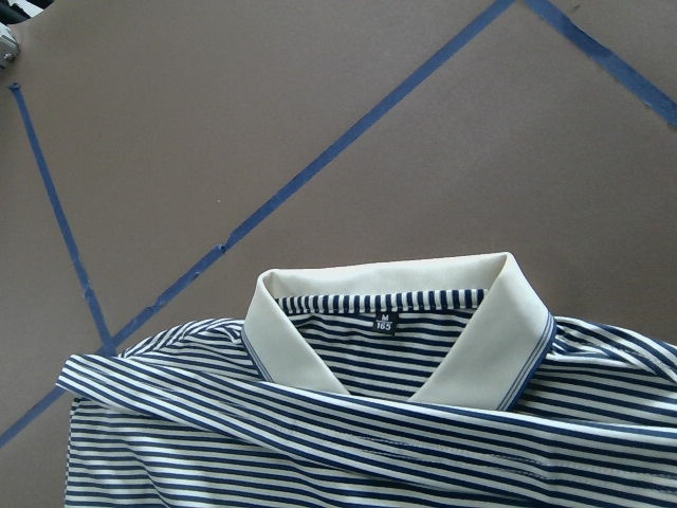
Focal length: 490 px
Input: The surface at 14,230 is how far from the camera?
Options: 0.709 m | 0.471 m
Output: 0.471 m
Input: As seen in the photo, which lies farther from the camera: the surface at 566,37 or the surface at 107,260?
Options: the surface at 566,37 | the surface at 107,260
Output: the surface at 107,260
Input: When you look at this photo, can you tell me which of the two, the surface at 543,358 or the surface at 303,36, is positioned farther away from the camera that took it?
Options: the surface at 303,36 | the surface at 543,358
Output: the surface at 303,36
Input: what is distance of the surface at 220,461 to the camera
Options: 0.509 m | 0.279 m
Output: 0.279 m
